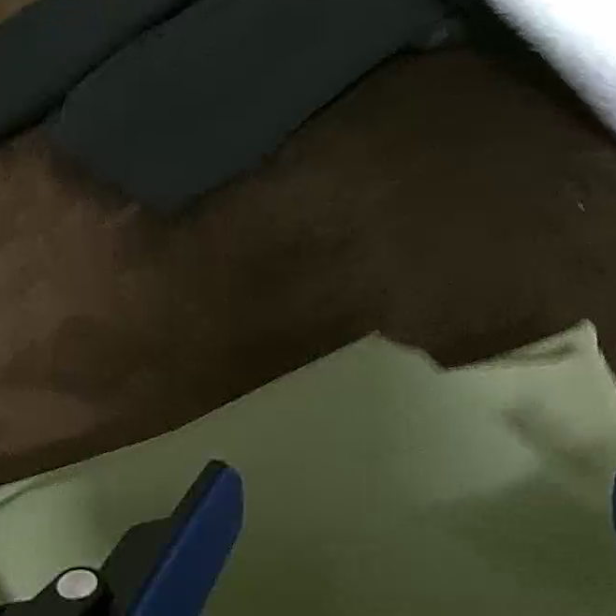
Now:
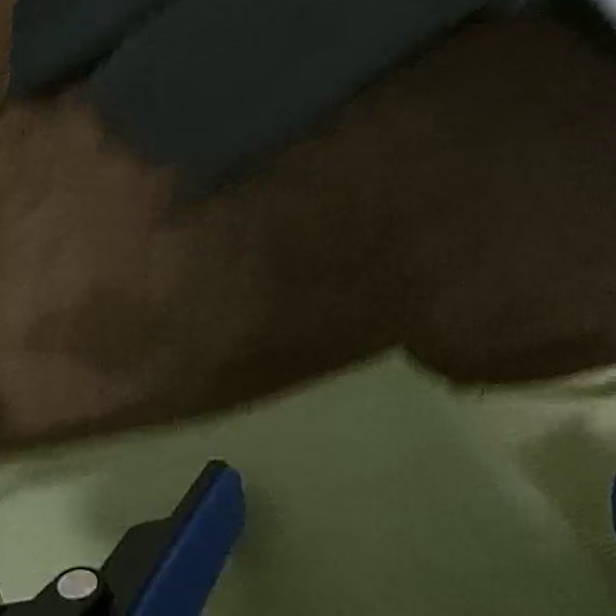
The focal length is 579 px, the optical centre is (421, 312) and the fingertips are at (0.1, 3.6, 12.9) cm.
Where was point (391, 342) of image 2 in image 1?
[355, 340]
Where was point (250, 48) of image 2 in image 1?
[199, 89]
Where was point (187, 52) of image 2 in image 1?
[139, 96]
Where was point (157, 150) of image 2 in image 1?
[119, 190]
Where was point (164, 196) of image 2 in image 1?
[129, 235]
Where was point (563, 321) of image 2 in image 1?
[504, 306]
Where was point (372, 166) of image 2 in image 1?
[320, 190]
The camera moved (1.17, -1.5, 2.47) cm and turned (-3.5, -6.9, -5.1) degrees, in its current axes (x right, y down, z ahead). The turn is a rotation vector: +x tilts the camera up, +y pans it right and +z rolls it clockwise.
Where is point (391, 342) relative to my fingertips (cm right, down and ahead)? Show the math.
In image 1: (355, 340)
Lens distortion: small
Corrected for the turn = (355, 340) rotated by (3.5, 6.9, 5.1) degrees = (424, 302)
Disparity in y = 302 - 342 = -40 px
Pixels from centre = 302 - 312 = -10 px
Depth = (focal length · move down - pixels from centre · move ahead) / disparity = (579 · (-1.5) - (-10) · 2.47) / (-40) = (-868.5 - (-24.7)) / (-40) = -843.8 / (-40) = 21.1 cm
Right of the camera = (x - centre x) · depth / focal length = (391 - 421) · 21.1 / 579 = -1.1 cm
Down from the camera = (y - centre y) · depth / focal length = (342 - 312) · 21.1 / 579 = 1.1 cm
Offset = (right, down, depth) - fingertips = (-1.1, 1.1, 21.1) - (0.1, 3.6, 12.9) = (-1.2, -2.5, 8.2) cm
Between the fingers? no
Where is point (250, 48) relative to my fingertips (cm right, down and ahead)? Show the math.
In image 1: (199, 89)
Lens distortion: too large to triangulate
Estimated depth ≈ 25.5 cm
Right of the camera ≈ -8.4 cm
Down from the camera ≈ -13.0 cm
Offset = (right, down, depth) - fingertips = (-8.4, -13.0, 25.5) - (0.1, 3.6, 12.9) = (-8.5, -16.6, 12.6) cm
Between the fingers? no
